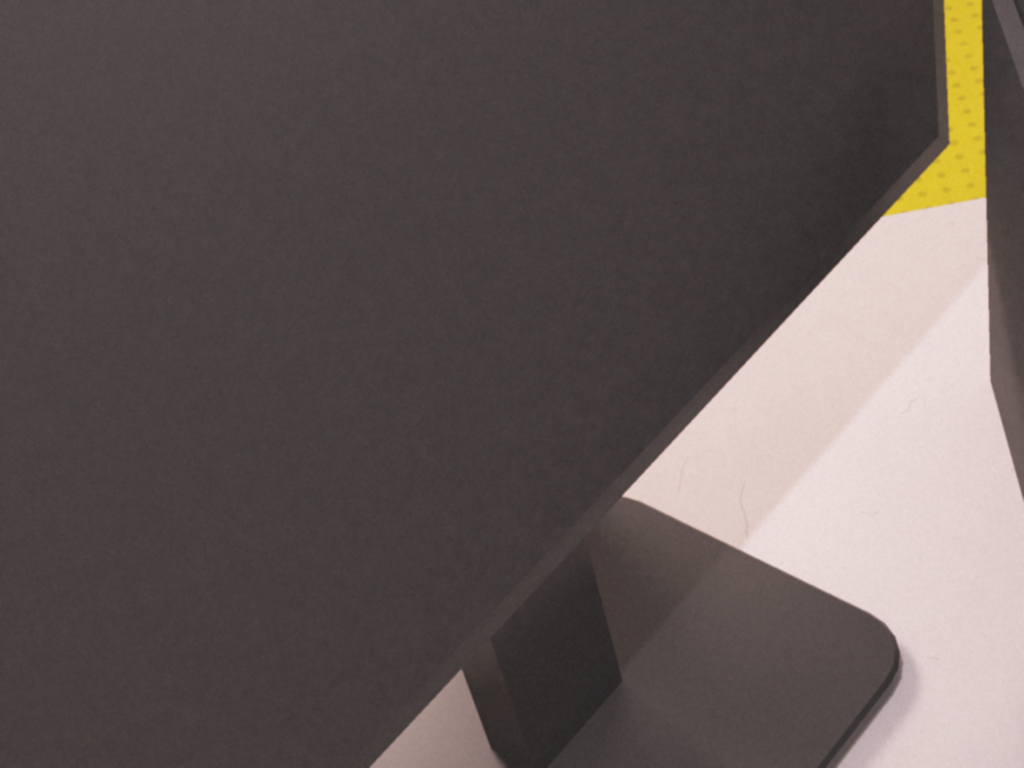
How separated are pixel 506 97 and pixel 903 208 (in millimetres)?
1461

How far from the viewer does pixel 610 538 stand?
79.1 cm

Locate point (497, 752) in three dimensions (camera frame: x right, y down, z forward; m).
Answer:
(-0.006, 0.147, 0.723)

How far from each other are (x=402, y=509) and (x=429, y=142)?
4.72 inches

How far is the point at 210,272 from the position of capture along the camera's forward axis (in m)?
0.466

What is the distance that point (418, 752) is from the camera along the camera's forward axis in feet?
2.399

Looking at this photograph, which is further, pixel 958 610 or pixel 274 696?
pixel 958 610

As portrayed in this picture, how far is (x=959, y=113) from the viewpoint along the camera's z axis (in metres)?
2.022

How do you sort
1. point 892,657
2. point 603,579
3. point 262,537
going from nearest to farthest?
point 262,537 → point 892,657 → point 603,579

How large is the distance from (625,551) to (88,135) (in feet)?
1.358

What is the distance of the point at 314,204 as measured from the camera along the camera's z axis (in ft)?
1.595

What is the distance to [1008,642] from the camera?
0.724 meters

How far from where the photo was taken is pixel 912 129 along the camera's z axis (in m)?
0.737

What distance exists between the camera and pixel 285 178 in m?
0.474

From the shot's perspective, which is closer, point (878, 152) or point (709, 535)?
point (878, 152)

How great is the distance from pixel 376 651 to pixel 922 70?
0.331 meters

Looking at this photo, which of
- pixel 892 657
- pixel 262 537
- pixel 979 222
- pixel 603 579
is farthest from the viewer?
pixel 979 222

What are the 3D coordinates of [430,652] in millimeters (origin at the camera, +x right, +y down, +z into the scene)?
(-27, 90, 604)

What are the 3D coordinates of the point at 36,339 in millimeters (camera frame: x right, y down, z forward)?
(-113, -11, 430)

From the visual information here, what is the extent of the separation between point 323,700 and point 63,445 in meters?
0.155

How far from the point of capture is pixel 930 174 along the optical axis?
195.8 cm

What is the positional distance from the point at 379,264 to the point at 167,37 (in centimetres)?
10.9
